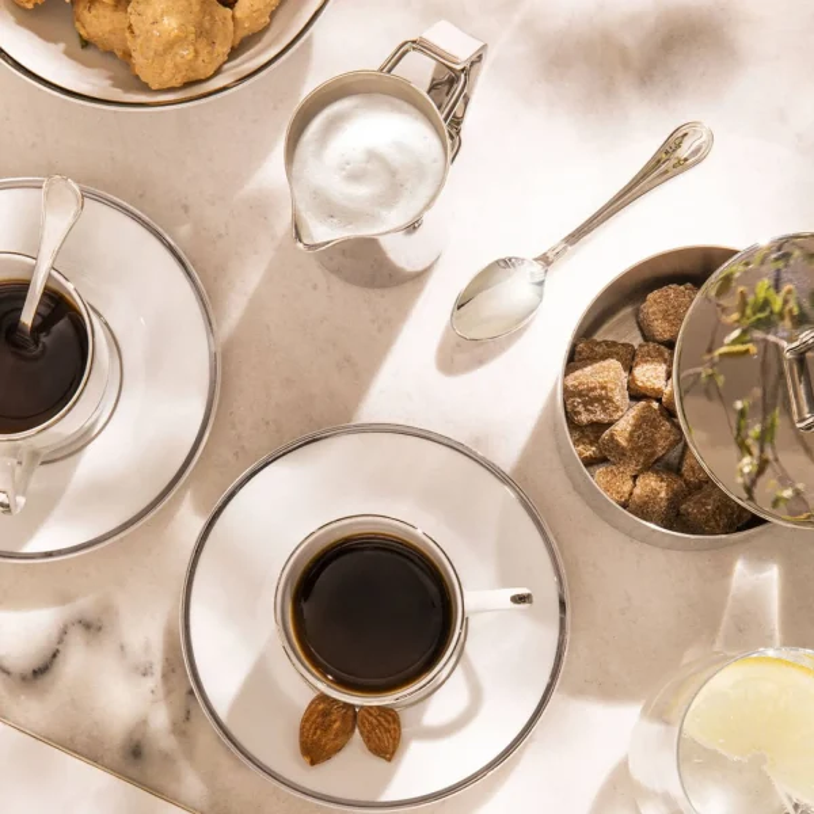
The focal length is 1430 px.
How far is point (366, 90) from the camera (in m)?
0.47
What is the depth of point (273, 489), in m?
0.48
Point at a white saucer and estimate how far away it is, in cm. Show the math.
Pixel: (472, 547)
Opposite edges: (196, 550), (556, 674)
Size in pixels = sqrt((556 - 196)**2 + (674 - 550)**2) = 381 px
Physical size ~ 12.8 cm
Distance = focal length * physical size / size in pixels = 1430 * 12.8 / 381 = 48.0 cm
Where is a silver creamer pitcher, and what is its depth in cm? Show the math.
Pixel: (442, 117)
Opposite edges: (353, 280), (440, 22)
Size in pixels = sqrt((440 - 353)**2 + (280 - 22)**2) = 272 px
Physical size ~ 9.0 cm
Distance = focal length * physical size / size in pixels = 1430 * 9.0 / 272 = 47.3 cm
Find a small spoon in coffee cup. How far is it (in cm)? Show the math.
Pixel: (50, 240)
Opposite edges: (23, 338), (68, 178)
Size in pixels = sqrt((68 - 23)**2 + (338 - 178)**2) = 166 px
Physical size ~ 5.4 cm
Distance = focal length * physical size / size in pixels = 1430 * 5.4 / 166 = 46.5 cm
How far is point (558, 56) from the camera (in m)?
0.51
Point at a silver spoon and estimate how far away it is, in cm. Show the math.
Pixel: (527, 277)
Opposite edges: (456, 331), (708, 128)
Size in pixels = sqrt((708 - 456)**2 + (331 - 128)**2) = 324 px
Physical size ~ 11.2 cm
Distance = focal length * physical size / size in pixels = 1430 * 11.2 / 324 = 49.4 cm
